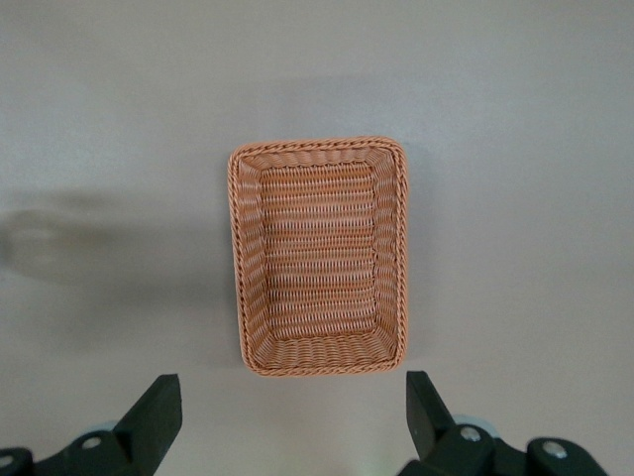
point 376,199 depth value (meters) ... 0.577
point 541,301 vs the basket seen at 317,146 closest ... basket seen at 317,146
point 246,279 camera range (meters) ... 0.556
distance camera to point 491,86 (meters) ... 0.555
point 220,41 observed depth (meters) ... 0.552
depth at point 593,209 (meters) ... 0.582
